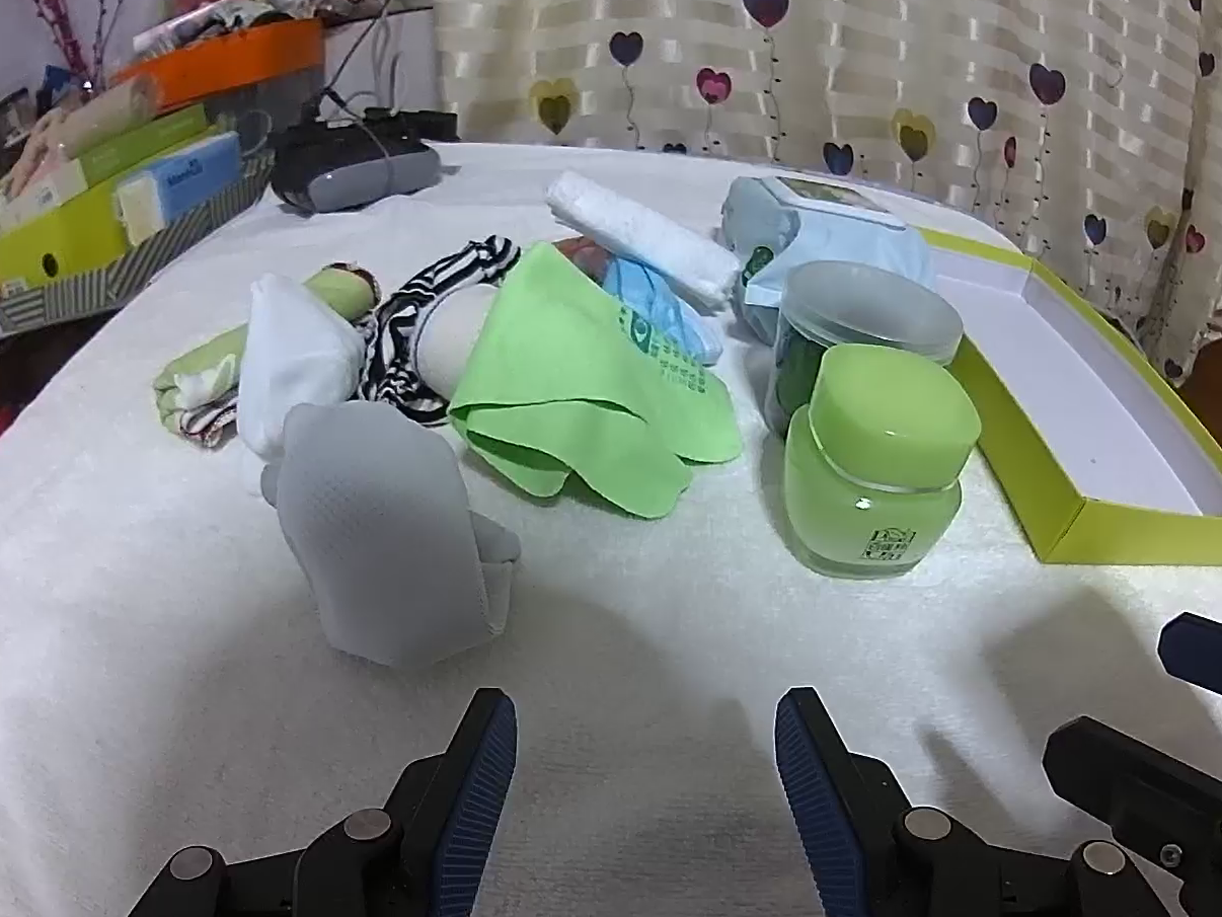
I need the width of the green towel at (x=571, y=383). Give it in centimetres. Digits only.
8.4
